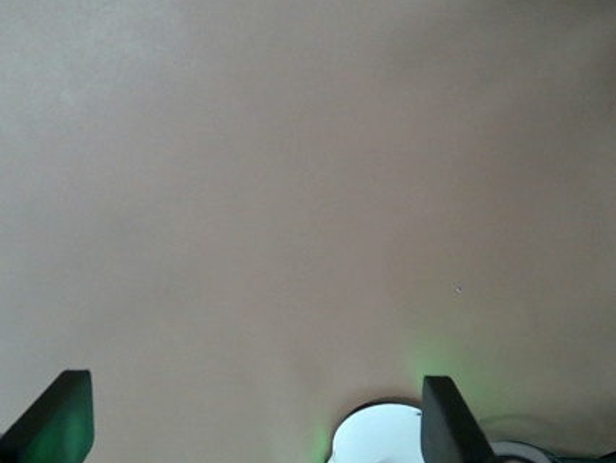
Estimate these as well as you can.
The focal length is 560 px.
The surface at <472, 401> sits 29.2 in from the camera.
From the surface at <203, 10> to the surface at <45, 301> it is 15.5 in.
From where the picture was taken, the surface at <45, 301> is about 26.3 in away.
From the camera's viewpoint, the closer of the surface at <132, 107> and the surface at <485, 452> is the surface at <485, 452>.
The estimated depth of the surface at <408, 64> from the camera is 21.2 in.
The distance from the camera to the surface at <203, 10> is 20.3 in.
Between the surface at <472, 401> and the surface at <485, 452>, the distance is 26.3 in.
